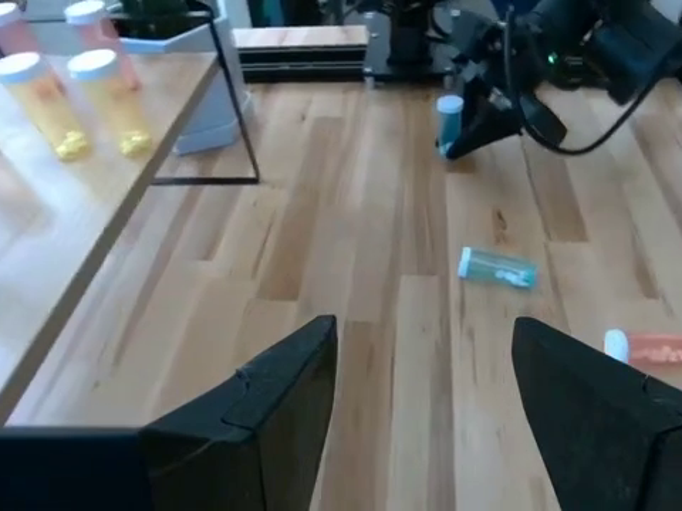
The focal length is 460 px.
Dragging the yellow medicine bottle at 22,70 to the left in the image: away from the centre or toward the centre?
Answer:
Away from the centre
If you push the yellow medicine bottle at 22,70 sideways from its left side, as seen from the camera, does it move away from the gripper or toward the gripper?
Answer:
Toward the gripper
